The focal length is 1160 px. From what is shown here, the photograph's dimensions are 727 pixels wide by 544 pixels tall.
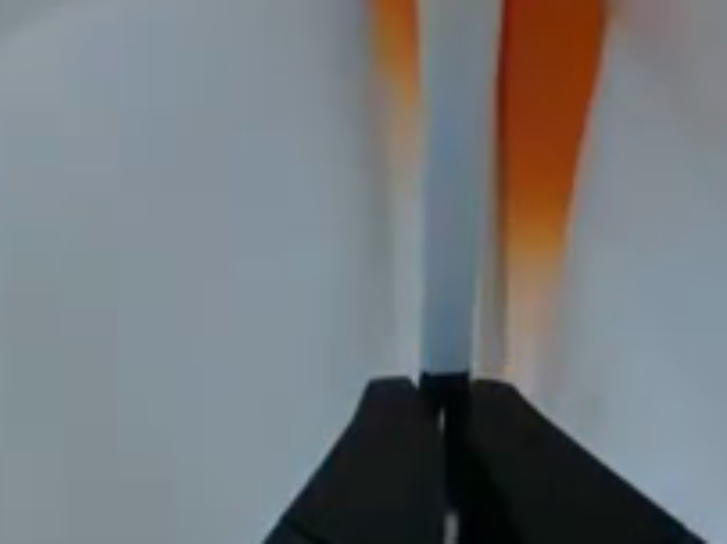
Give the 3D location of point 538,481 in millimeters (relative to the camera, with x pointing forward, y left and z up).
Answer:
(83, -12, -15)

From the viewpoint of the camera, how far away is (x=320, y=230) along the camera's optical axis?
0.186 meters

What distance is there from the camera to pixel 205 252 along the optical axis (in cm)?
18.6

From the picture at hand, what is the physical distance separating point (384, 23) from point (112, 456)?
0.081m

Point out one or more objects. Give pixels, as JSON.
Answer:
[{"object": "pale silver stretch", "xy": [442, 273]}]

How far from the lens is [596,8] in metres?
0.187

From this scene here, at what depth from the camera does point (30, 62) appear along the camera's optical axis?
0.190m

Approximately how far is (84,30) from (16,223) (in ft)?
0.111

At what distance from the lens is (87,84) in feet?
0.621

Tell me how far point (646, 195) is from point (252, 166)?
0.209 ft

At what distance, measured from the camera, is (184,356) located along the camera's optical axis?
18.3cm

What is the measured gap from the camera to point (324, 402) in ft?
0.599

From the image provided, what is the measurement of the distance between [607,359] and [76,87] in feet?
0.315

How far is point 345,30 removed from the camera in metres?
0.191

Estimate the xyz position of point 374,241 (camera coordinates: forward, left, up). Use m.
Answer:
(0.186, -0.002, 0.005)
